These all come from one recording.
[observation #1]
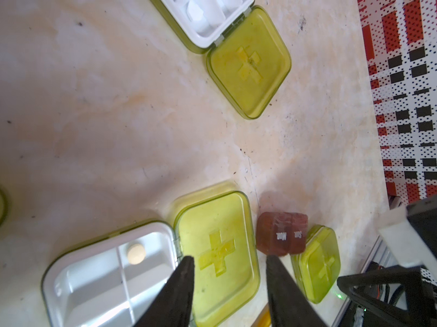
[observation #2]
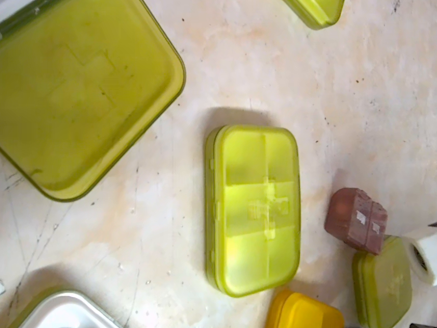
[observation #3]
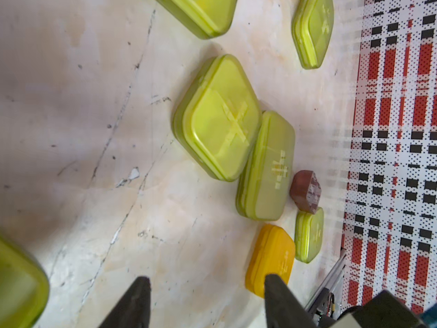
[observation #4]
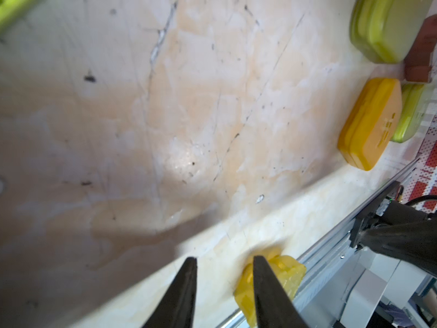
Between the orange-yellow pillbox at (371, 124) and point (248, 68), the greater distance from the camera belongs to the orange-yellow pillbox at (371, 124).
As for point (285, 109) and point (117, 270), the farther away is point (285, 109).
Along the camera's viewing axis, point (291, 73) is 0.106 m out.
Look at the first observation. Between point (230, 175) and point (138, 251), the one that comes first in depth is point (138, 251).
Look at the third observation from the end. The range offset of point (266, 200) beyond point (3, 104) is 0.078 m.
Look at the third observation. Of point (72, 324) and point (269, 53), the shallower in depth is point (72, 324).
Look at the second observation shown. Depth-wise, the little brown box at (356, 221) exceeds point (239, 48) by 0.052 m.
